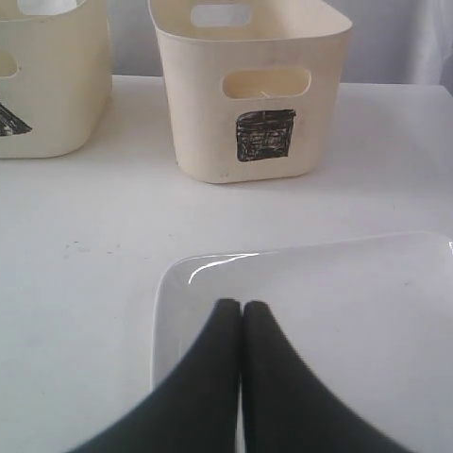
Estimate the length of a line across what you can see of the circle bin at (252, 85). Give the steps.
Real size ≈ 15.2 cm
Opposite edges: (167, 91), (336, 91)
Size in pixels = 336 − 167 = 169 px
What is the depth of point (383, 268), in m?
0.377
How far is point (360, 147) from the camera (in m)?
0.548
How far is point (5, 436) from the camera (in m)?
0.268
